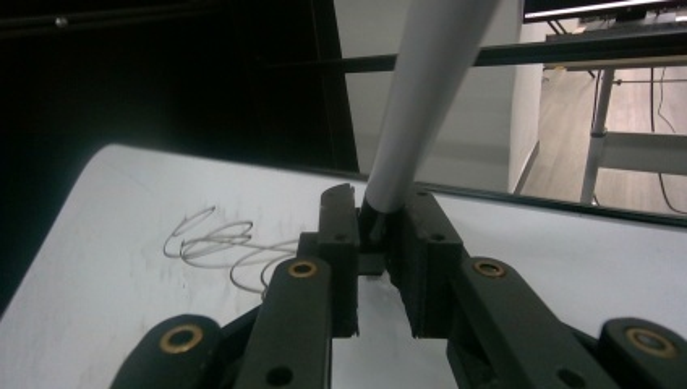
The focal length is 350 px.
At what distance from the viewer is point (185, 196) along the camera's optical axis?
19.2 centimetres

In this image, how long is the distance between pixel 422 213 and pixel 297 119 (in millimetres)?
1499

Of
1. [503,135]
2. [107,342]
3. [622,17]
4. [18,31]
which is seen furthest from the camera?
[503,135]

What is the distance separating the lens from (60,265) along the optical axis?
23.2 centimetres

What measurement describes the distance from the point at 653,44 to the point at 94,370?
2.959 feet

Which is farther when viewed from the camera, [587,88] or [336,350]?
[587,88]

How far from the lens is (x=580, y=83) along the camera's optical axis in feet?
10.675

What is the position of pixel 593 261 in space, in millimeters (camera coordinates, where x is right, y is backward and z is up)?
(66, -92, -18)

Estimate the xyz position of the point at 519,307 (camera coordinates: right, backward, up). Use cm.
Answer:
(3.0, -5.9, -1.9)

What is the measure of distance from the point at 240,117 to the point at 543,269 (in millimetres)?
1306

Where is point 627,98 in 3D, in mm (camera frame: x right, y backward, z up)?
(1754, -2150, 591)

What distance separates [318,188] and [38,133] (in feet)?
3.151

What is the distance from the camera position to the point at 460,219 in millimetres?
114

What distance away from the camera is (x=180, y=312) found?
0.161 m

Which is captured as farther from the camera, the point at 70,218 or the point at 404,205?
the point at 70,218

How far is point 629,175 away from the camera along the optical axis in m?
1.656

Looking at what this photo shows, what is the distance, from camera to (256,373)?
1.88 inches

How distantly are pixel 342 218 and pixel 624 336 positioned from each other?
58mm

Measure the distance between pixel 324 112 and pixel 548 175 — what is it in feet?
4.093

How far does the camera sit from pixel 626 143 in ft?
4.186

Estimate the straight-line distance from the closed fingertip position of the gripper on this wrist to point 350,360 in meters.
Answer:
0.048

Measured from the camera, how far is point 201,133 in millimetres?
1178

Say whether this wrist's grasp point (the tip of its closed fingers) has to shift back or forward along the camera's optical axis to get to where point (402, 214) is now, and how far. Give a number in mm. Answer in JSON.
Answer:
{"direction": "back", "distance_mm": 22}

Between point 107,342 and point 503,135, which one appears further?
point 503,135

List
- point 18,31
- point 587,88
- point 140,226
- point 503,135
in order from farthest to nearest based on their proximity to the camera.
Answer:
point 587,88 > point 503,135 > point 18,31 > point 140,226

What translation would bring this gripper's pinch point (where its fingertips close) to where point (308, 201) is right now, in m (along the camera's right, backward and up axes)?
(-0.023, -0.036, 0.003)

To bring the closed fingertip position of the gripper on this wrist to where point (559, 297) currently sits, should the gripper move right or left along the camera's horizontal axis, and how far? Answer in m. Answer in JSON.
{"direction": "right", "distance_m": 0.049}
